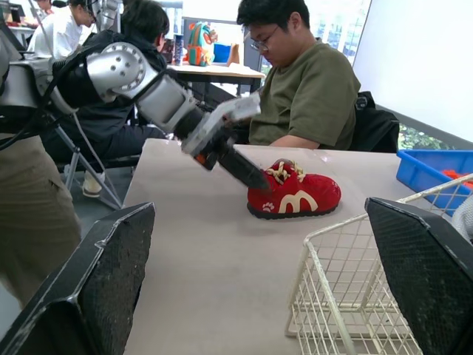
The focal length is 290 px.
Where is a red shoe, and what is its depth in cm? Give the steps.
Pixel: (298, 194)
Endpoints: (291, 162), (295, 216)
Size in pixels = √((295 − 291)² + (216 − 162)²) = 54 px
Real size ≈ 7.8 cm
Distance from the camera = focal length × real size ÷ size in pixels = 290 × 7.8 ÷ 54 = 41.9 cm
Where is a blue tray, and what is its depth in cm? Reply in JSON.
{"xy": [421, 168], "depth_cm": 51.2}
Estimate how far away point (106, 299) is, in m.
0.065
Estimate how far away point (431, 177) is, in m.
0.501
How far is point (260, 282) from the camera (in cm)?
30.6
